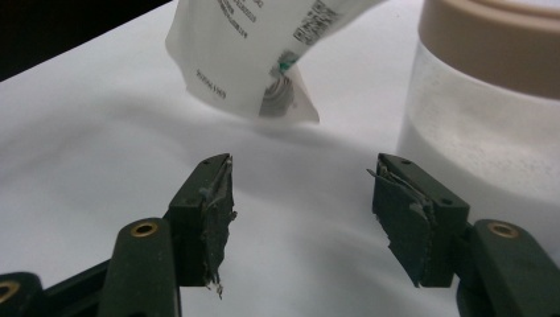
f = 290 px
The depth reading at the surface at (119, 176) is 18 centimetres.
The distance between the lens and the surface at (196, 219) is 7 centimetres.
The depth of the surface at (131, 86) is 27 centimetres.
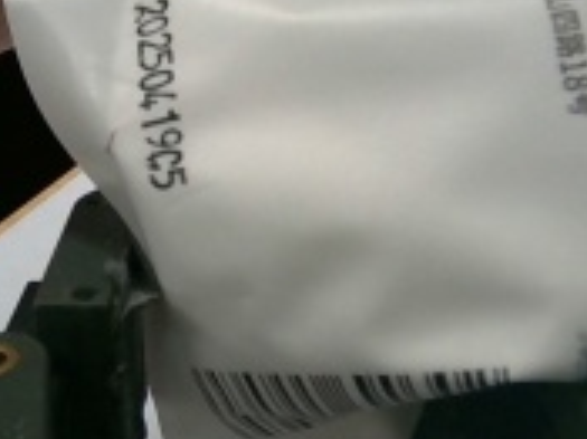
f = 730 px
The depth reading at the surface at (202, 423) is 9 centimetres.
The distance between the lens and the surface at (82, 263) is 8 centimetres.
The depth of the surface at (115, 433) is 8 centimetres.
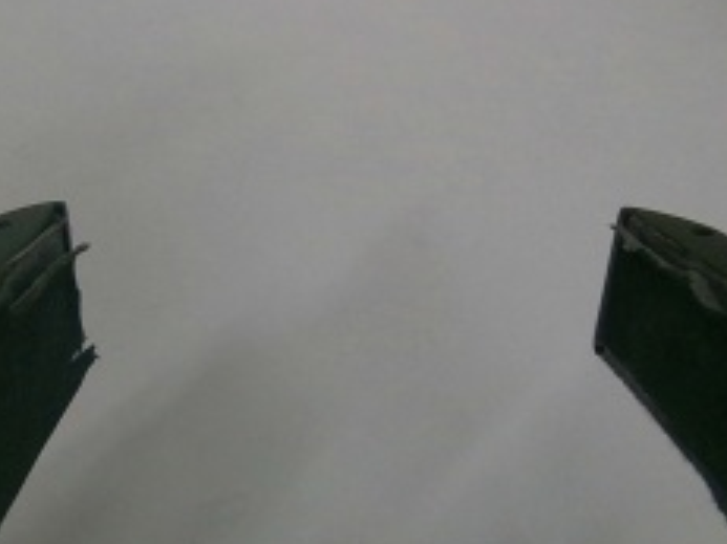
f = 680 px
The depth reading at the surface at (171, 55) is 17 centimetres.
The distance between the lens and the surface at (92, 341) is 13 centimetres.
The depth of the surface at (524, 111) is 19 centimetres.
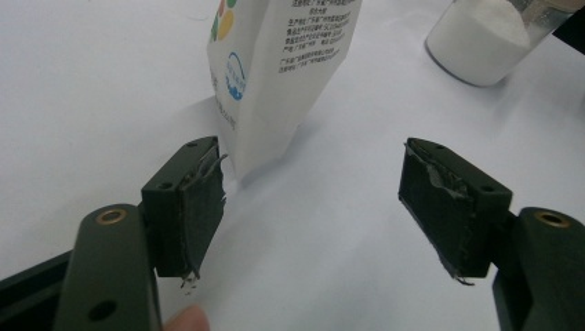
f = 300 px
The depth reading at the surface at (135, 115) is 15 centimetres.
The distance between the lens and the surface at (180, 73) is 17 centimetres.
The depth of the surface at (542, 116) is 28 centimetres.
